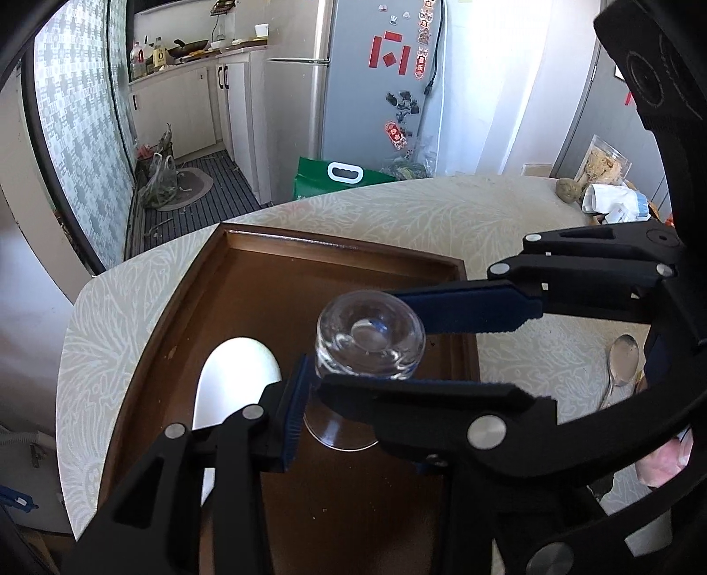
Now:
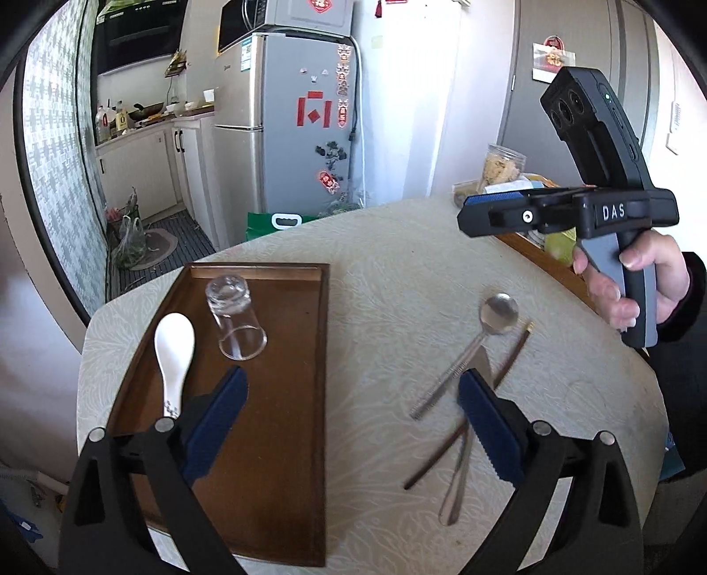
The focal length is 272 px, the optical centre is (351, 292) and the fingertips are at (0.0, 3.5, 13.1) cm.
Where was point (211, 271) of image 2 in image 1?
[260, 242]
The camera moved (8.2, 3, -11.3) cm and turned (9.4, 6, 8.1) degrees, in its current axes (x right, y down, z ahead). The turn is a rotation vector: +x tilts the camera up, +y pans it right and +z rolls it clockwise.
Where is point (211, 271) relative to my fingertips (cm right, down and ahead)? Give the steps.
Same point in image 1: (260, 242)
Lens distortion: large, but it mostly cancels out here
Corrected for the turn = (260, 242) rotated by (-9.4, -6, -8.1) degrees = (225, 302)
Parallax in y = 302 - 271 = 31 px
Pixels from centre = 302 - 292 = 10 px
Depth = (focal length × move down - pixels from centre × move ahead) / parallax = (272 × 3 - 10 × (-11.3)) / 31 = (816 - (-113)) / 31 = 929 / 31 = 30.0 cm
Right of the camera ≈ -17.0 cm
Down from the camera ≈ -2.6 cm
From the fingertips = (right, down, depth) - fingertips = (-17.0, -2.6, 30.0) - (0.0, 3.5, 13.1) = (-17.0, -6.1, 16.9) cm
Is that point where the fingertips would close? no
